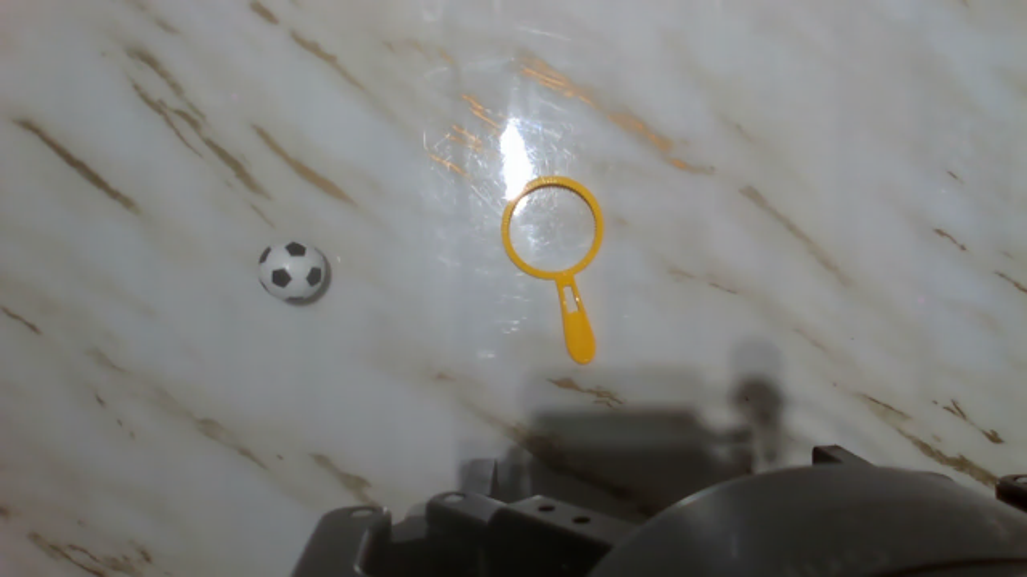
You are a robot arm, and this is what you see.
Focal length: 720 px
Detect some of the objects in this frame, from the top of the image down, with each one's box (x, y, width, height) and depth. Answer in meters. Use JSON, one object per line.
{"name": "yellow magnifying glass", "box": [501, 176, 102, 188], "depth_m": 0.428}
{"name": "small soccer ball", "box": [258, 242, 69, 61], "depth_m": 0.394}

